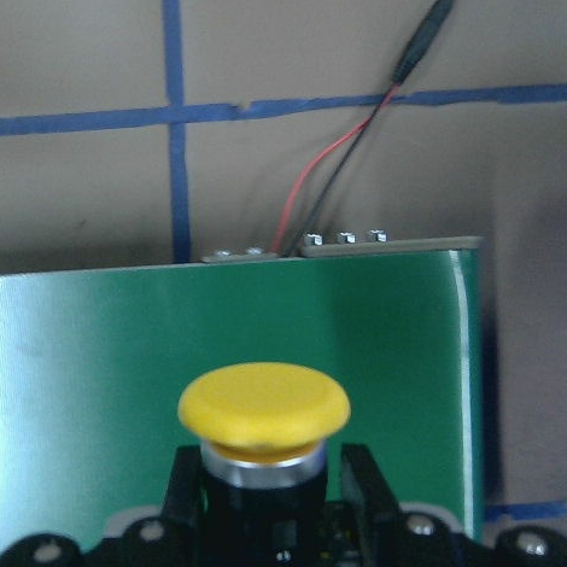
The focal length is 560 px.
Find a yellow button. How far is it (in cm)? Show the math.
Position in the image: (259, 410)
Opposite edges: (179, 416), (348, 407)
Span in pixels = √((348 − 179)² + (416 − 407)²) = 169 px
Real span ≈ 4.4 cm
Depth = focal length × real span / span in pixels = 560 × 4.4 / 169 = 14.6 cm
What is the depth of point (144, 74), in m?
0.315
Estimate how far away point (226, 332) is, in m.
0.252
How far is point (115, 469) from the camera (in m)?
0.256
